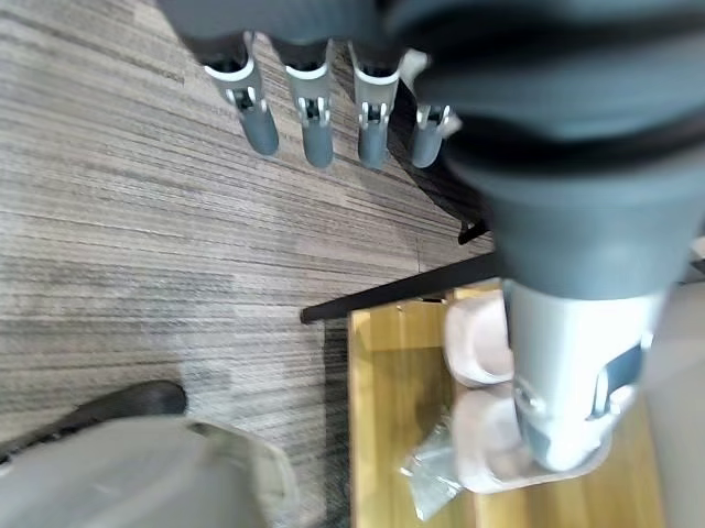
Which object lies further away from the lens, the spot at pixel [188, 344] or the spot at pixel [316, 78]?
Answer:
The spot at pixel [188, 344]
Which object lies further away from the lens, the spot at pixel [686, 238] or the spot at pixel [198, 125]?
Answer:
The spot at pixel [198, 125]
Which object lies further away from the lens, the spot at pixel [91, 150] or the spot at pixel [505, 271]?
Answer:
The spot at pixel [91, 150]
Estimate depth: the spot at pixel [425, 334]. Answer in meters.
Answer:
0.549 m
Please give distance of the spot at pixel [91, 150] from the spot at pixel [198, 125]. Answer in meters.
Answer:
0.137 m
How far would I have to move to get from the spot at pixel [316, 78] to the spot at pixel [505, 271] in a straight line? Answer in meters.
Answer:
0.097 m
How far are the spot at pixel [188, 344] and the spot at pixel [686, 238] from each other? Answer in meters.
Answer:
0.471 m
